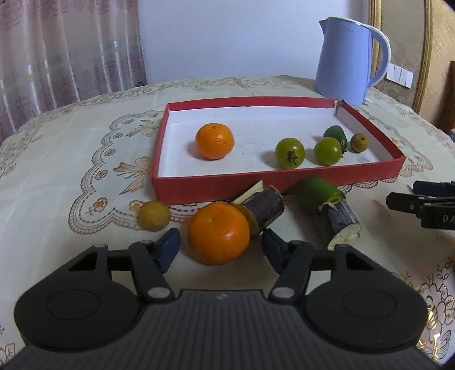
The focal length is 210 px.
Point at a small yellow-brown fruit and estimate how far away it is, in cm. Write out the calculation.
Position in the image: (153, 215)
Edge pixels: (150, 231), (157, 200)
Size in pixels = √((157 - 150)² + (231 - 200)²) = 32 px
Real size ≈ 2.5 cm
Distance = focal length × real size / size in pixels = 210 × 2.5 / 32 = 16.4 cm
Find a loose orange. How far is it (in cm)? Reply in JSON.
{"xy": [218, 232], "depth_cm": 13.1}
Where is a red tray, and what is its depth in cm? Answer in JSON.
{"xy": [216, 185], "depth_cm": 17.9}
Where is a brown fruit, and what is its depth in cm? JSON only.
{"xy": [359, 142], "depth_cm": 25.0}
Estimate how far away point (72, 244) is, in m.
0.151
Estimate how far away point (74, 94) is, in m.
0.691
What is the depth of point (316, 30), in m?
0.793
